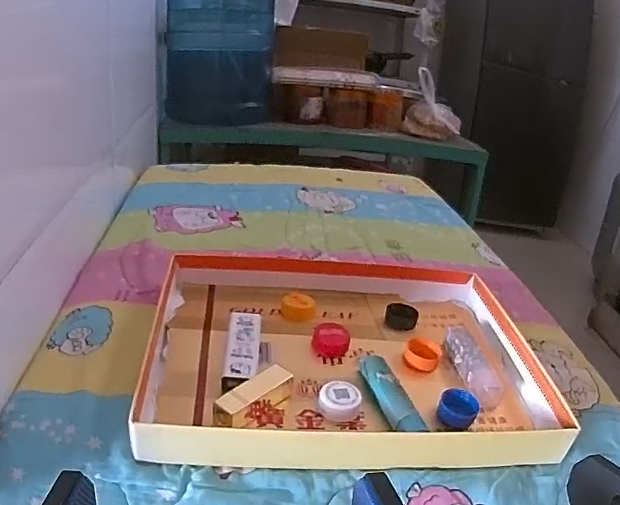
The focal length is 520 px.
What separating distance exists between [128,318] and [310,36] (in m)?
1.050

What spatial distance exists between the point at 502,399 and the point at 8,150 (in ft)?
1.361

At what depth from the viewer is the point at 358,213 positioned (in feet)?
2.403

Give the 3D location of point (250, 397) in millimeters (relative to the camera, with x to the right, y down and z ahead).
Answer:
(-37, 93, 325)

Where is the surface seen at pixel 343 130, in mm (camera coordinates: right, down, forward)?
(87, -299, 1256)

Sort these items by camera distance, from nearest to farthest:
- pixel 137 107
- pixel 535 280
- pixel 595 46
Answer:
pixel 137 107, pixel 535 280, pixel 595 46

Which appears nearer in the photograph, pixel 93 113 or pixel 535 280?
pixel 93 113

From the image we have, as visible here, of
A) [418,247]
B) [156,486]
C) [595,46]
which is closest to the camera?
[156,486]

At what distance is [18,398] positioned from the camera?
0.312 metres

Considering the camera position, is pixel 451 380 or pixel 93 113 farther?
pixel 93 113

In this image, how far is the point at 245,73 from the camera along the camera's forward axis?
3.900ft

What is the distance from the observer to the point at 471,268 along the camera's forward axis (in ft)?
2.013

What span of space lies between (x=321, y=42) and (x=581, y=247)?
175.0 cm

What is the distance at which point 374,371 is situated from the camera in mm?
373

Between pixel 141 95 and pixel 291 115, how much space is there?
462 mm

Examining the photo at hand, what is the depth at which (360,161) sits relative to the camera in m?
1.990

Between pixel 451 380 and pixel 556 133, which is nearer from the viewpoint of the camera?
pixel 451 380

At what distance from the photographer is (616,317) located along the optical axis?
1519 millimetres

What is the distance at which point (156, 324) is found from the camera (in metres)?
0.372

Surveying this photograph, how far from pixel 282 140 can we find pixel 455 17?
1473 mm

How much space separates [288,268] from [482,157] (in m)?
0.945

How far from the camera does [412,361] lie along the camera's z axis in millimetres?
399

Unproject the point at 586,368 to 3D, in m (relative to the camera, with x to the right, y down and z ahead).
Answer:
(0.273, 0.099, 0.449)
